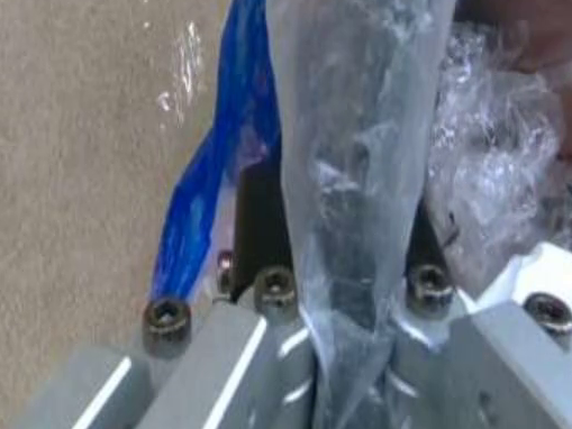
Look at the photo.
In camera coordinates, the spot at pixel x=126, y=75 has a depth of 396 mm.
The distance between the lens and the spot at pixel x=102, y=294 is 392 mm.
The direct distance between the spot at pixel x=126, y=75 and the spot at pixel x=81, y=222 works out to 86 mm.
